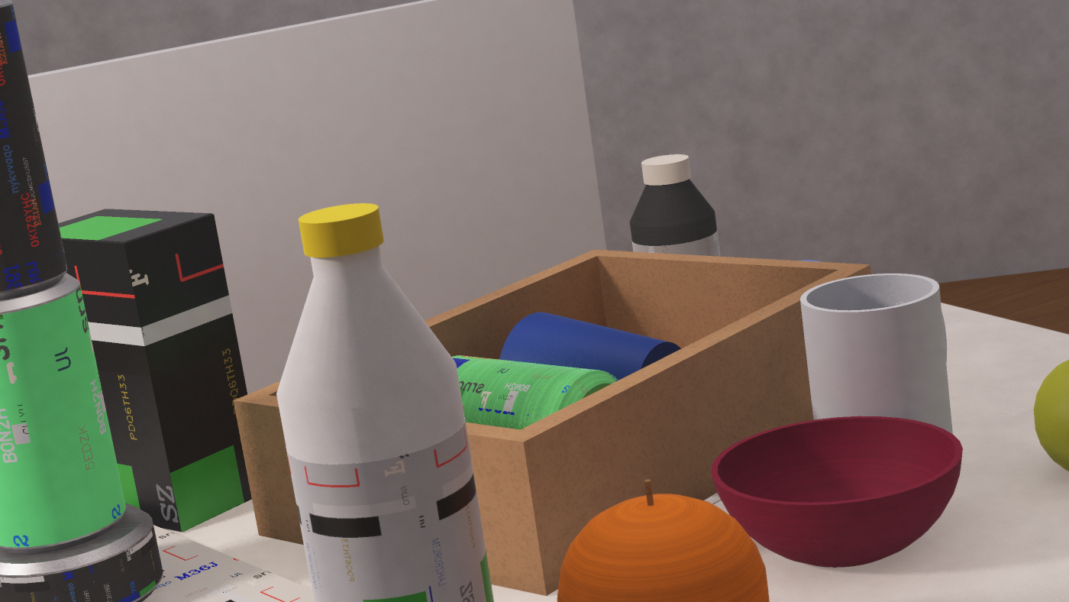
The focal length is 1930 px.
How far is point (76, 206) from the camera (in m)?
1.466
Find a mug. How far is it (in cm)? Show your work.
Location: (877, 348)
Opposite edges: (807, 360), (946, 351)
Size in pixels = sqrt((946 - 807)**2 + (360 - 351)**2) = 139 px
True size ~ 6.7 cm
Distance from the camera = focal length * true size / size in pixels = 1930 * 6.7 / 139 = 93.0 cm
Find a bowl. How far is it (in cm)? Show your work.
Location: (839, 474)
Opposite edges: (717, 491), (954, 491)
Size in pixels = 954 - 717 = 237 px
True size ~ 10.4 cm
Distance from the camera = focal length * true size / size in pixels = 1930 * 10.4 / 237 = 84.7 cm
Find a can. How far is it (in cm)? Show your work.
Location: (53, 426)
Opposite edges: (62, 277), (62, 548)
Size in pixels = 548 - 277 = 271 px
True size ~ 12.7 cm
Distance from the camera = focal length * true size / size in pixels = 1930 * 12.7 / 271 = 90.4 cm
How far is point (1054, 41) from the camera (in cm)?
342.4
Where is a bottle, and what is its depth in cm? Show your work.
Location: (376, 432)
Opposite edges: (283, 425), (461, 396)
Size in pixels = sqrt((461 - 283)**2 + (425 - 396)**2) = 180 px
True size ~ 6.7 cm
Distance from the camera = focal length * true size / size in pixels = 1930 * 6.7 / 180 = 71.8 cm
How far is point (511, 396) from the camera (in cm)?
99.0
